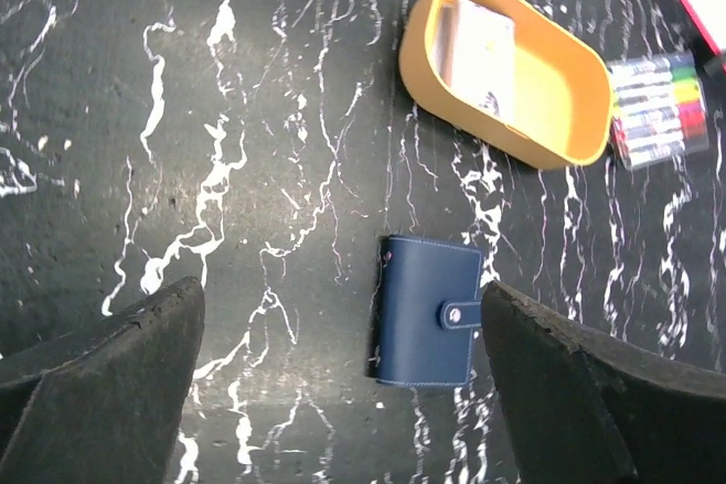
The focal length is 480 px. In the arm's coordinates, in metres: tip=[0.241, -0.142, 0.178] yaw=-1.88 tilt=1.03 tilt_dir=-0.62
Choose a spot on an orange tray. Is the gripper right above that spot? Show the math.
Orange tray: at (573, 113)
Where the gripper would land: (223, 280)
Gap right in the image ≈ 0.298 m
Gap up in the image ≈ 0.147 m
Image right, in the arm's axes = (cos(yaw), sin(yaw)) = (cos(-1.88), sin(-1.88)) = (-0.304, -0.953)
Image up, in the arm's axes = (-sin(yaw), cos(yaw)) = (0.953, -0.304)
Move = gap right × image right + gap up × image up = 0.298 × (-0.304, -0.953) + 0.147 × (0.953, -0.304) = (0.049, -0.329) m
Target = tip + move = (0.241, -0.142) + (0.049, -0.329) = (0.290, -0.471) m
Length of the move = √(0.049² + (-0.329)²) = 0.333 m
Lined up (within 0.02 m)? 0.333 ≥ 0.02, so no
